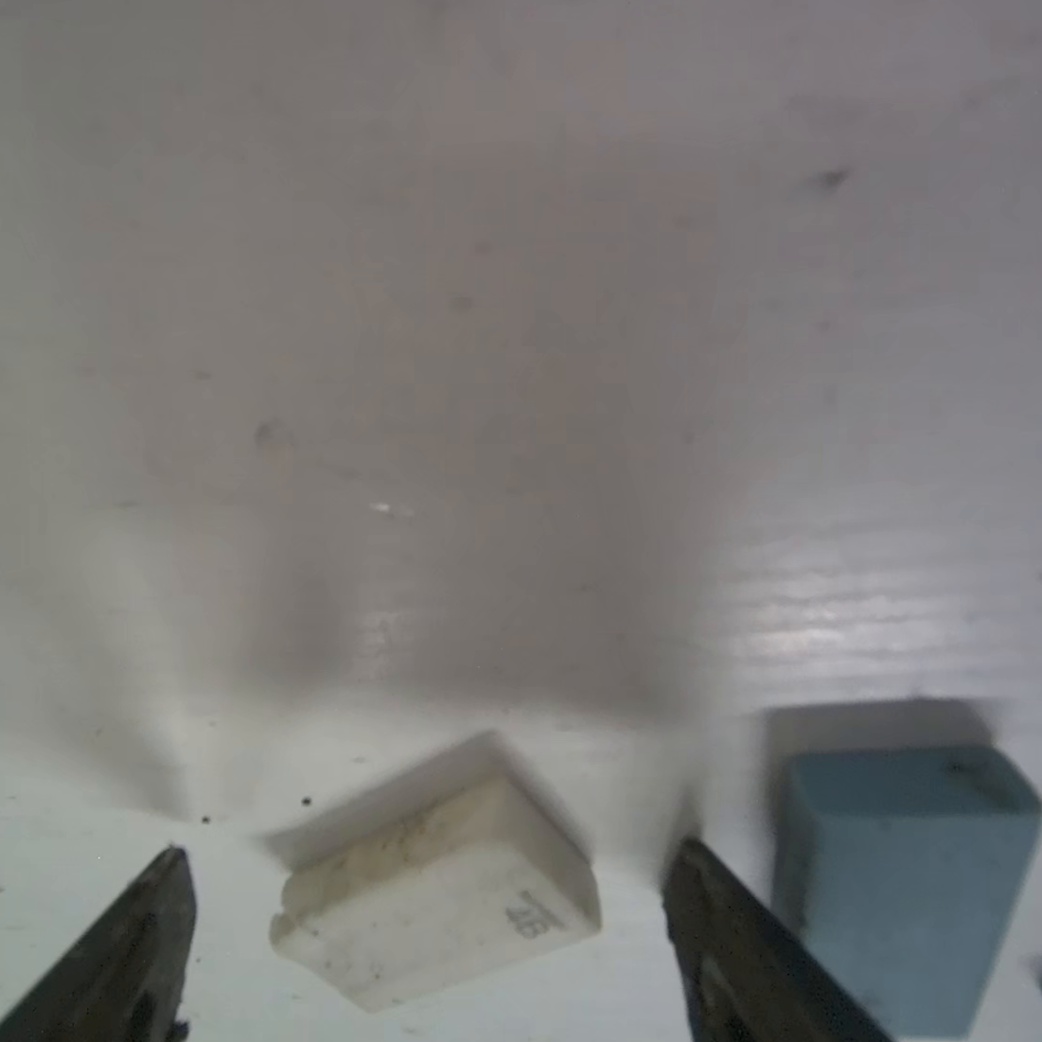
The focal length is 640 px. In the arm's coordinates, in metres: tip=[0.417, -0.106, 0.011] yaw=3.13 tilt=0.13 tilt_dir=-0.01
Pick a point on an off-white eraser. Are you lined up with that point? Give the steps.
Off-white eraser: at (460, 891)
Spot straight below the gripper: (435, 880)
Gap right in the picture ≈ 0.004 m
Gap up in the picture ≈ 0.003 m
Picture right, in the arm's axes = (cos(yaw), sin(yaw)) = (cos(3.13), sin(3.13)) = (-1.000, 0.012)
Picture up, in the arm's axes = (-sin(yaw), cos(yaw)) = (-0.012, -1.000)
Move = gap right * picture right + gap up * picture up = 0.004 * (-1.000, 0.012) + 0.003 * (-0.012, -1.000) = (-0.004, -0.003) m
Goal = tip + move = (0.417, -0.106) + (-0.004, -0.003) = (0.413, -0.109) m
Distance to move = sqrt((-0.004)^2 + (-0.003)^2) = 0.005 m
Lined up (within 0.02 m)? 0.005 < 0.02, so yes
